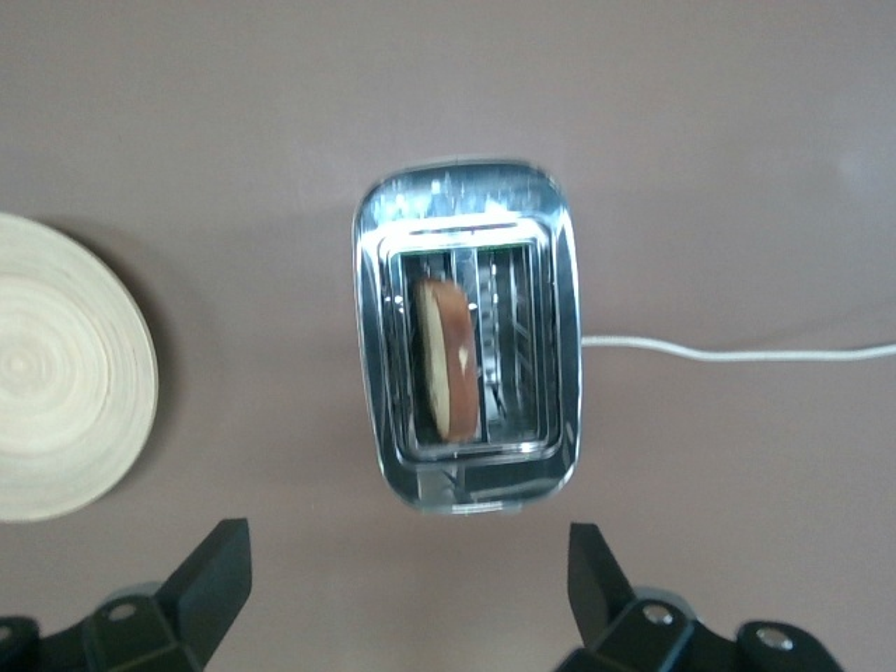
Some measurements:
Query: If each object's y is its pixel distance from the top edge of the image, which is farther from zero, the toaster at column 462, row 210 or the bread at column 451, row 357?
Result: the bread
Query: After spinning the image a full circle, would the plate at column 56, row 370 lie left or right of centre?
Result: left
